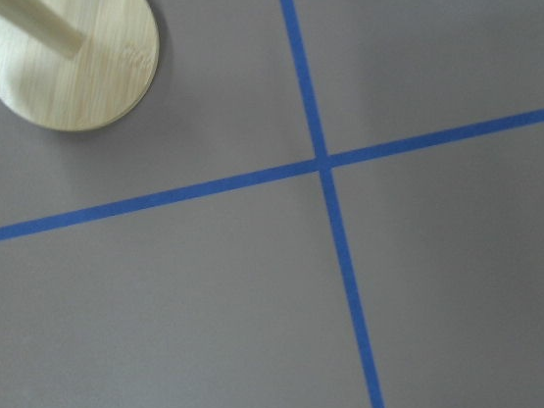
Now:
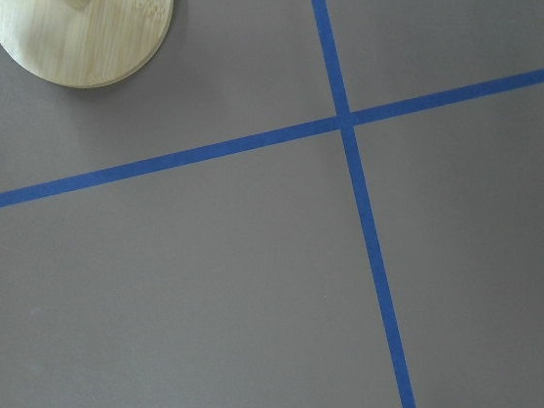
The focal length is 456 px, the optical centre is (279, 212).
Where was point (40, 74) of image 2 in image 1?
[31, 117]
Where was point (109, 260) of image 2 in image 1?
[97, 293]
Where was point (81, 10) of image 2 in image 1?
[71, 58]
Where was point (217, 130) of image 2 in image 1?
[200, 172]
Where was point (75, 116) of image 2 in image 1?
[65, 157]
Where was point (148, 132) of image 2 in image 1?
[135, 173]
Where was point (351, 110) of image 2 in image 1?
[329, 153]
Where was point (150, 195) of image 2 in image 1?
[136, 232]
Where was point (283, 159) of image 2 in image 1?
[264, 199]
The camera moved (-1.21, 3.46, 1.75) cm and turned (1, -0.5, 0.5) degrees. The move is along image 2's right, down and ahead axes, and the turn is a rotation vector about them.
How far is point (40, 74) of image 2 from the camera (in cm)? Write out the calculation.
Same point in image 1: (31, 117)
Lens distortion: small
Corrected for the turn = (31, 117) rotated by (-1, 0.5, -0.5) degrees = (36, 128)
Parallax in y = 128 - 74 = 54 px
Pixels from centre = 128 - 212 = -84 px
Depth = (focal length * move down - pixels from centre * move ahead) / parallax = (456 * 3.46 - (-84) * 1.75) / 54 = (1577.76 - (-147)) / 54 = 1724.76 / 54 = 31.9 cm
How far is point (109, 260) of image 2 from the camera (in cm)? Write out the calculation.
Same point in image 1: (97, 293)
Lens distortion: small
Corrected for the turn = (97, 293) rotated by (-1, 0.5, -0.5) degrees = (102, 303)
Parallax in y = 303 - 260 = 43 px
Pixels from centre = 303 - 212 = 91 px
Depth = (focal length * move down - pixels from centre * move ahead) / parallax = (456 * 3.46 - 91 * 1.75) / 43 = (1577.76 - 159.25) / 43 = 1418.51 / 43 = 33.0 cm
